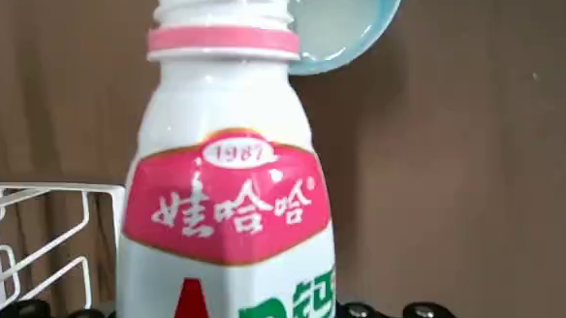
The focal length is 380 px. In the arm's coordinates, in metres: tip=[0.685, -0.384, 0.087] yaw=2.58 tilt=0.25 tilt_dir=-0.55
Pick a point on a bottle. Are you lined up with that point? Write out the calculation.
Bottle: at (224, 233)
Where the gripper would land: (293, 211)
Gap right in the picture ≈ 0.017 m (measured in the arm's xy plane; from this camera angle, the point appears left of the landing spot)
Gap up in the picture ≈ 0.042 m (measured in the arm's xy plane; from this camera angle, the point appears below the landing spot)
Picture right, in the arm's axes = (cos(yaw), sin(yaw)) = (cos(2.58), sin(2.58)) = (-0.846, 0.533)
Picture up, in the arm's axes = (-sin(yaw), cos(yaw)) = (-0.533, -0.846)
Move = gap right × picture right + gap up × picture up = 0.017 × (-0.846, 0.533) + 0.042 × (-0.533, -0.846) = (-0.037, -0.026) m
New position = tip + move = (0.685, -0.384) + (-0.037, -0.026) = (0.648, -0.410) m
Length of the move = √((-0.037)² + (-0.026)²) = 0.045 m
Lined up (within 0.02 m)? 0.045 ≥ 0.02, so no
